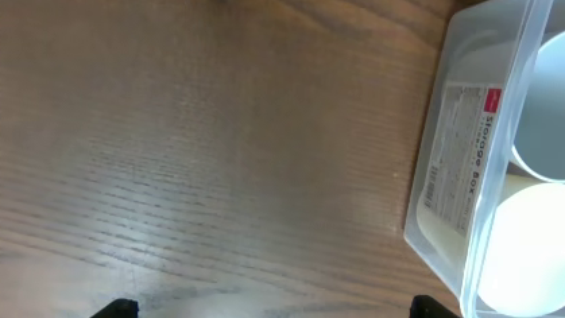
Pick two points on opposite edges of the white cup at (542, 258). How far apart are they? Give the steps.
Real span ≈ 7.4 cm
Edges: (529, 317), (560, 183)
Span in pixels = √((560 − 529)² + (317 − 183)²) = 138 px
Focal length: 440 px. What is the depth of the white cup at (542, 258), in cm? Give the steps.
Depth = focal length × real span ÷ span in pixels = 440 × 7.4 ÷ 138 = 23.6 cm
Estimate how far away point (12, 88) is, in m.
0.258
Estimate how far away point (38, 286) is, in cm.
28.6
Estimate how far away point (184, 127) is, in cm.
27.7
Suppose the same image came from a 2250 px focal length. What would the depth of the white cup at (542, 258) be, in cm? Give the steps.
Depth = focal length × real span ÷ span in pixels = 2250 × 7.4 ÷ 138 = 120.7 cm
